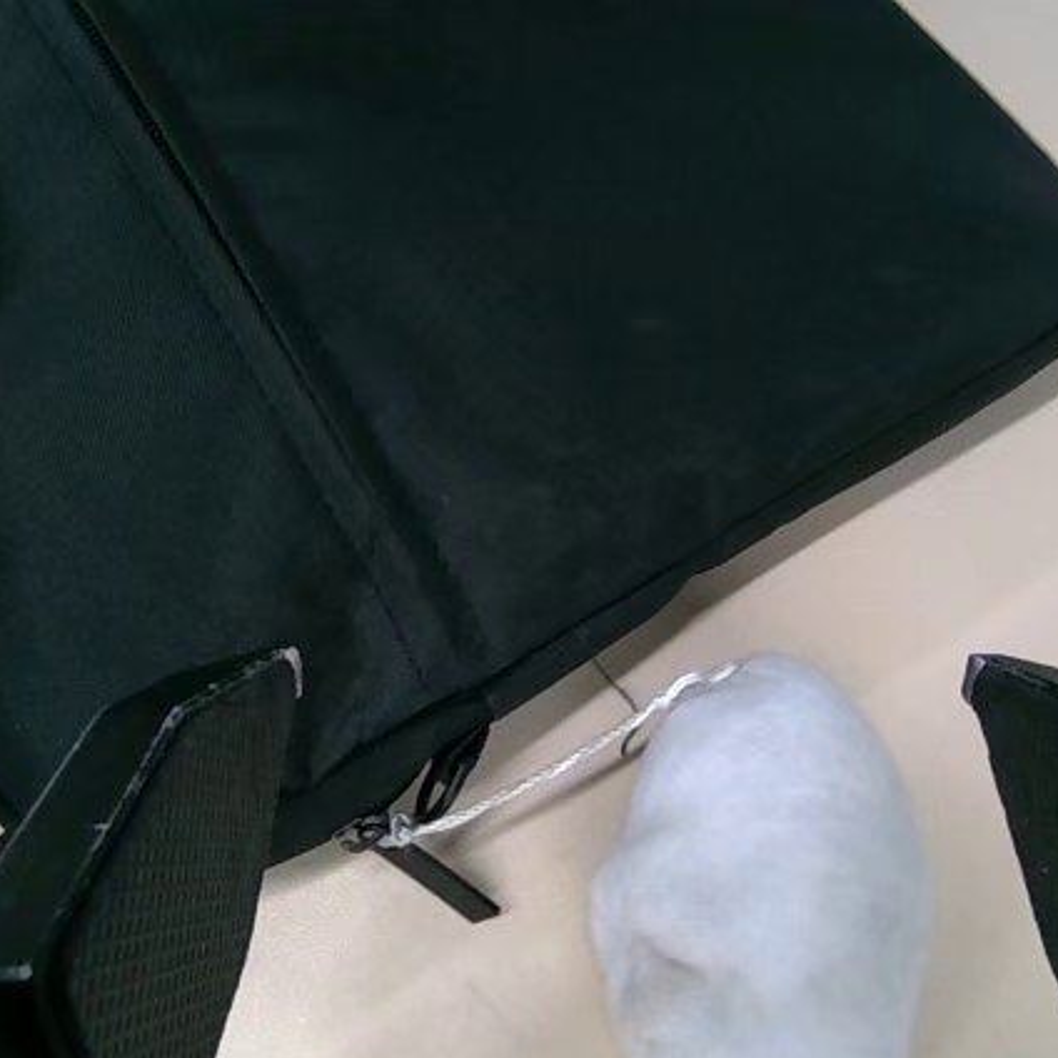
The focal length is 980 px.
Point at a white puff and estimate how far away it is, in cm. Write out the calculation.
Pixel: (764, 926)
Endpoints: (590, 925), (929, 925)
Span in pixels = 929 - 590 = 339 px
Actual span ~ 5.8 cm
Depth = focal length * actual span / span in pixels = 980 * 5.8 / 339 = 16.8 cm
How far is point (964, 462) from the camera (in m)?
0.251
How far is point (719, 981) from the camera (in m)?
0.157
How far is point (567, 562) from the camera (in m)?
0.181
